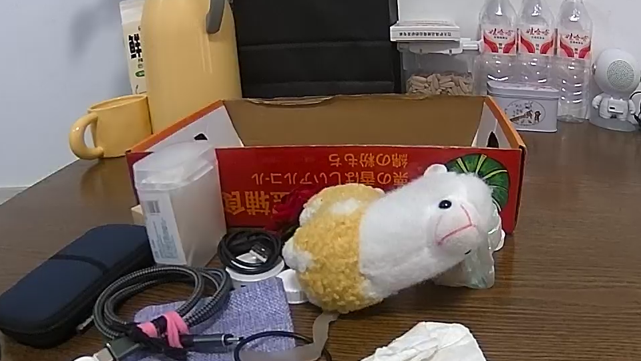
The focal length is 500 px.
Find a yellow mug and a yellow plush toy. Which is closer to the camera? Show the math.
Yellow mug: at (120, 124), depth: about 65.3 cm
Yellow plush toy: at (361, 244), depth: about 26.5 cm
Comparison: 26.5 < 65.3
Closer: yellow plush toy
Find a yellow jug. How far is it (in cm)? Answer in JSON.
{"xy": [187, 18], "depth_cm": 59.5}
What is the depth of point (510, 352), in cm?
25.6
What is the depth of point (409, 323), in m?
0.286
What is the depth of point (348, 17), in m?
0.685
